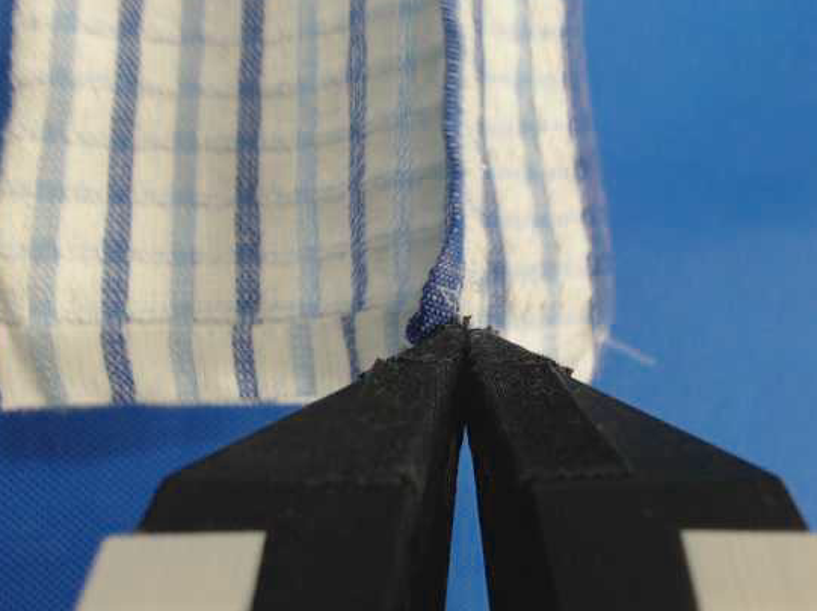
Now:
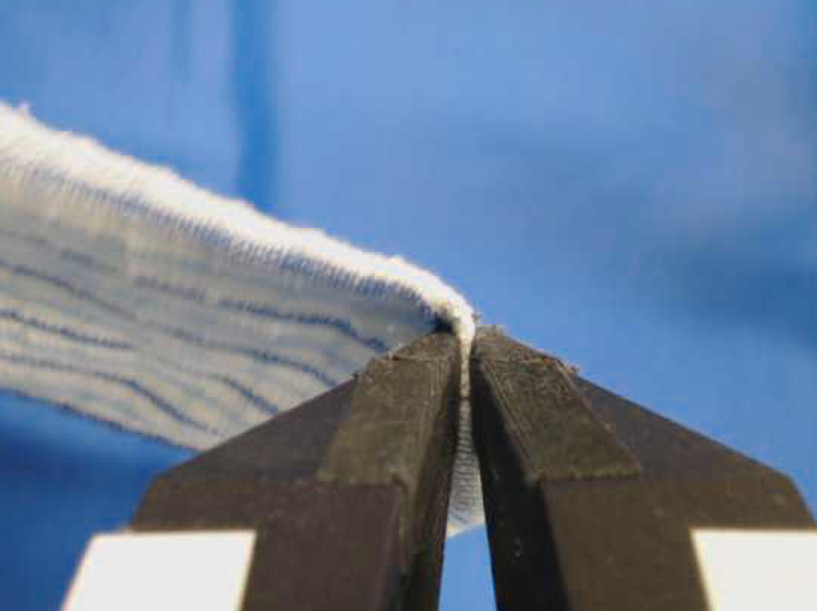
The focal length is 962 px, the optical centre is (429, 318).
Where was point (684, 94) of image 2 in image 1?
out of view
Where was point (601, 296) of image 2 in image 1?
out of view
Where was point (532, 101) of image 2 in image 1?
out of view
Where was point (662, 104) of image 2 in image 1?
out of view
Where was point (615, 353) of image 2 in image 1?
out of view
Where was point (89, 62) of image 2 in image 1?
out of view
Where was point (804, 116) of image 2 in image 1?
out of view
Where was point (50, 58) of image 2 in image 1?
out of view
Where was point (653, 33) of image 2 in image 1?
out of view
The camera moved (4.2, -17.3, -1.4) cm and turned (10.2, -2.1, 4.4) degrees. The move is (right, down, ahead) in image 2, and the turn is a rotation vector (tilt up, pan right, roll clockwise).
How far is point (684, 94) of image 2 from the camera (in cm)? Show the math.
In image 1: out of view, so can't triangulate
Depth by eye ≈ 38.1 cm
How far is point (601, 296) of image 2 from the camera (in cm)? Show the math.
In image 1: out of view, so can't triangulate
Depth by eye ≈ 34.7 cm
